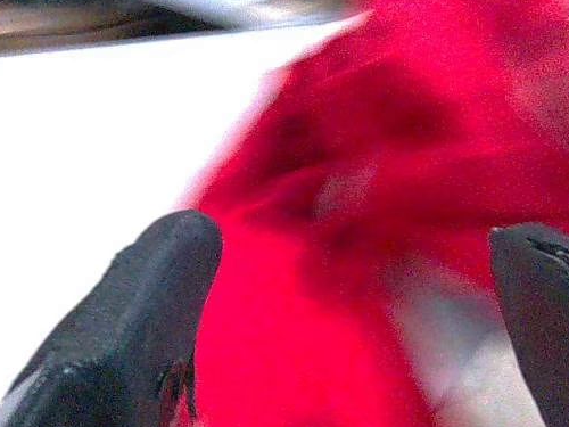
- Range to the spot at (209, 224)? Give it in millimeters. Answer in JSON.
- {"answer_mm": 98}
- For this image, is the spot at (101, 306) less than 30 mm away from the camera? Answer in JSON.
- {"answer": false}
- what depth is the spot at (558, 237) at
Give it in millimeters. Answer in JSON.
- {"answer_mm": 78}
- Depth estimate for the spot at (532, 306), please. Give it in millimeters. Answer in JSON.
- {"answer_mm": 81}
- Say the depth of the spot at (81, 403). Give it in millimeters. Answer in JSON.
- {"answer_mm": 58}
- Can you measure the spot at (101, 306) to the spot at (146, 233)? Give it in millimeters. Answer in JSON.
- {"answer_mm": 23}
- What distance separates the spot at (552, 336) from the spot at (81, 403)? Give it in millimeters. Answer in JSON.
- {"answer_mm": 72}
